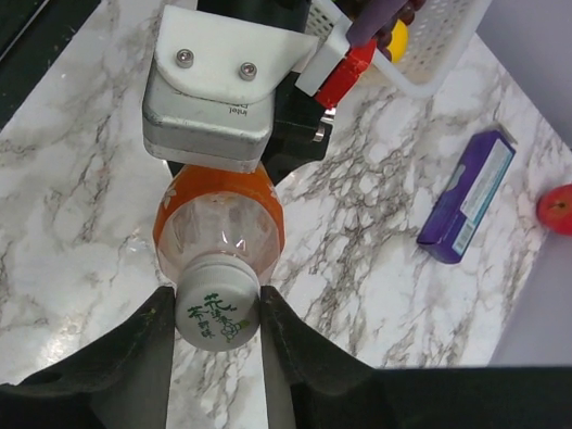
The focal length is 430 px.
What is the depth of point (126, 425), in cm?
8.2
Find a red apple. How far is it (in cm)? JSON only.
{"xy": [559, 206], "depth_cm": 63.5}
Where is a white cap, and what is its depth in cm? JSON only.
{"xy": [216, 308], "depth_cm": 14.2}
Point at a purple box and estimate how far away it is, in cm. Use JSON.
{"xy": [460, 209], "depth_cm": 55.1}
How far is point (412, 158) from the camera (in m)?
0.568
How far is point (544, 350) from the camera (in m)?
0.600
